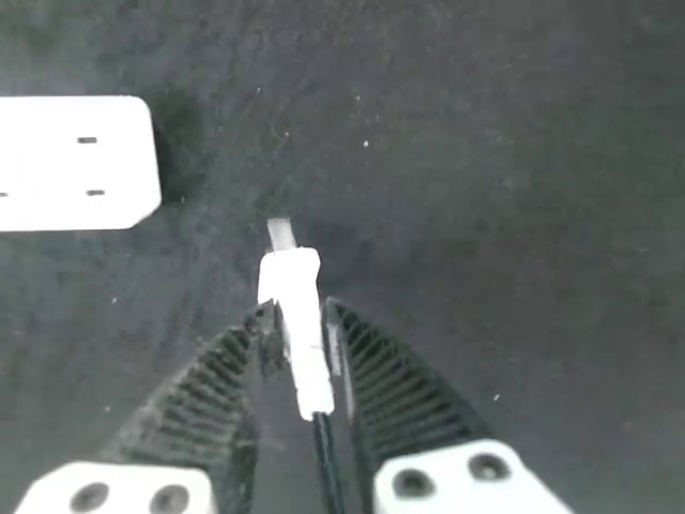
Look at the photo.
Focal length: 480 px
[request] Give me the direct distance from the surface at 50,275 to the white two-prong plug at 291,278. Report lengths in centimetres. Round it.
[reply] 7
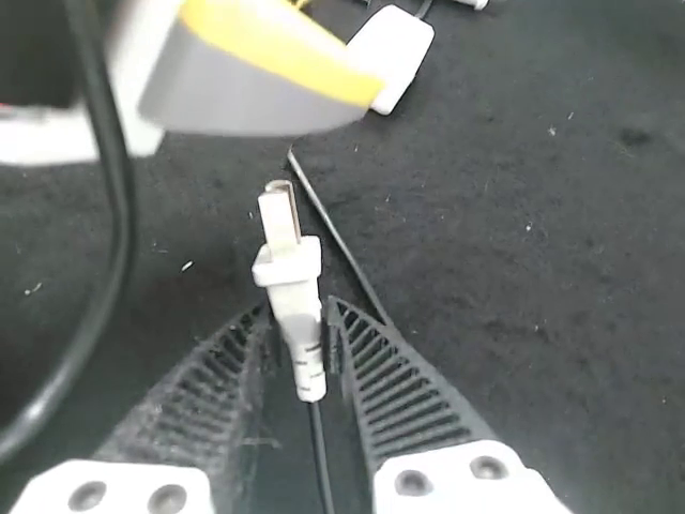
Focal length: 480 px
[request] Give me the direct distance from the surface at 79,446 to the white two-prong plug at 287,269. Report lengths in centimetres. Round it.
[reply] 8
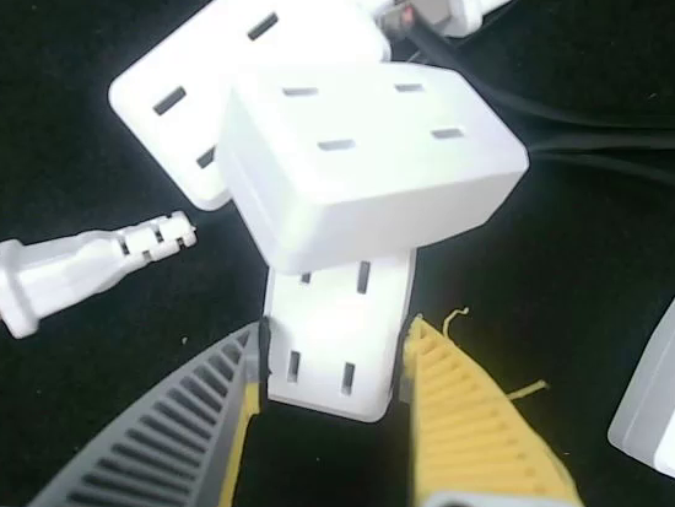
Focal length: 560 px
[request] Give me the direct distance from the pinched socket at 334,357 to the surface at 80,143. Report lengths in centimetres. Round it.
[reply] 10
